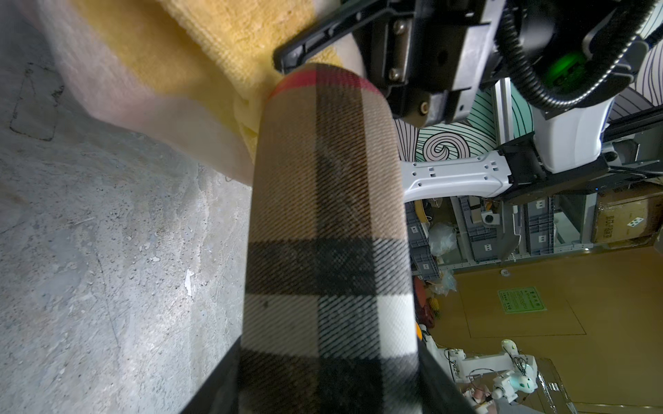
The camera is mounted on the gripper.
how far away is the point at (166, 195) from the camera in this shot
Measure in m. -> 0.219 m
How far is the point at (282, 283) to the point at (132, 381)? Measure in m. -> 0.186 m
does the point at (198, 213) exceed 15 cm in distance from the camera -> Yes
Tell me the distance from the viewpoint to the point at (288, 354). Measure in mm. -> 66 mm
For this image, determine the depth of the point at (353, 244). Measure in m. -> 0.073 m
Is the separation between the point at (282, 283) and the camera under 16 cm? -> Yes
